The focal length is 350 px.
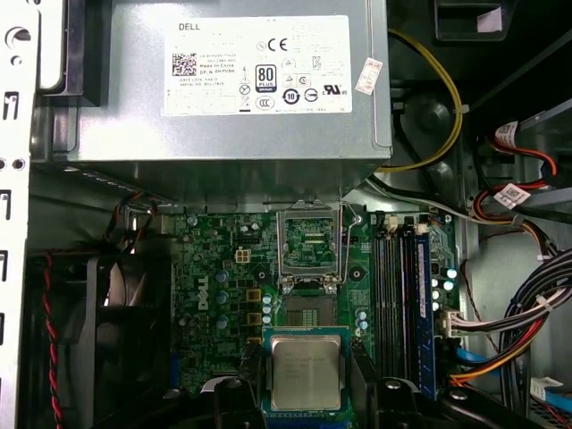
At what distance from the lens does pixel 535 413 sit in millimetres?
238

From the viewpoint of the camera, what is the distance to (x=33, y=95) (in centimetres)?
13.3

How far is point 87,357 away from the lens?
0.447 feet

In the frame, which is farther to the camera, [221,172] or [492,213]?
[492,213]

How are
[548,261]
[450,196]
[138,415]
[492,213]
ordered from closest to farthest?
[138,415] → [548,261] → [492,213] → [450,196]

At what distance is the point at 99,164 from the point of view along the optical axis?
0.489ft

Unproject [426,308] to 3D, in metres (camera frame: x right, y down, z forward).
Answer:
(0.101, 0.065, 0.253)

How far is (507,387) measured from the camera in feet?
0.75

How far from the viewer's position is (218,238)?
0.930 ft

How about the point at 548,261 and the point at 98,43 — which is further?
the point at 548,261

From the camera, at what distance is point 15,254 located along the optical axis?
0.415 feet

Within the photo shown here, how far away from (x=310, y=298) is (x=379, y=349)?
2.61 inches

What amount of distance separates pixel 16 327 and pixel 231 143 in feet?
0.34

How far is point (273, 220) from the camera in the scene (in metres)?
0.28

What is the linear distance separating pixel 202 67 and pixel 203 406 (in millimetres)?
127

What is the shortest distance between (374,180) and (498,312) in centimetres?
15.4

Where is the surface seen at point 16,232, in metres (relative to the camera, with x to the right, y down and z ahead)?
(-0.098, 0.005, 0.127)

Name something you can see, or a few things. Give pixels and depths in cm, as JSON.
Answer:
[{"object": "grey power supply", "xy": [232, 88], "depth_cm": 14.7}, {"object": "socket", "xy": [308, 310], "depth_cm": 27.8}, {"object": "cpu", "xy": [305, 374], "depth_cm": 14.7}]
